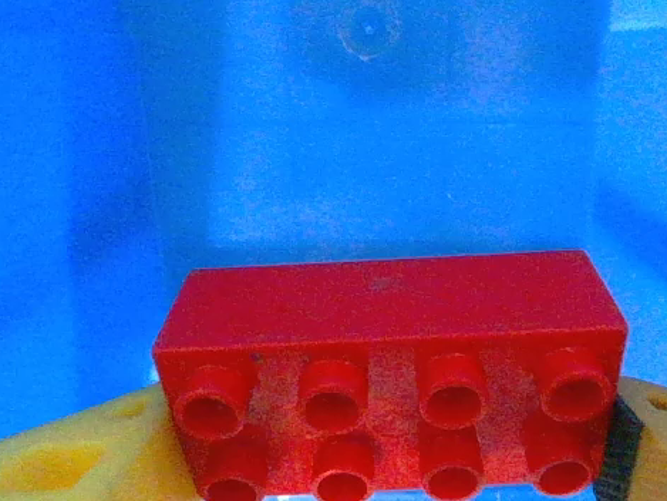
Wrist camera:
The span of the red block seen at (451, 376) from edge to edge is 3.5 cm.
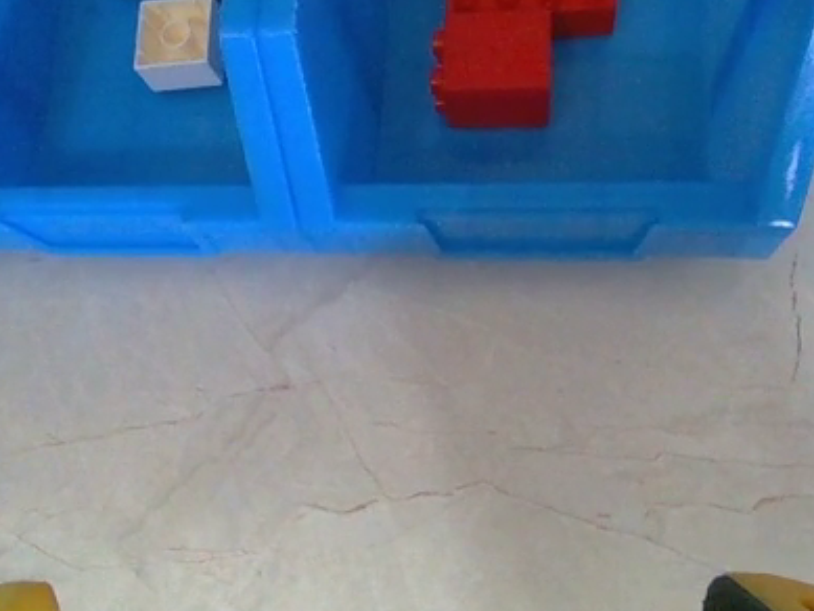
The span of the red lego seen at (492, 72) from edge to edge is 4.1 cm.
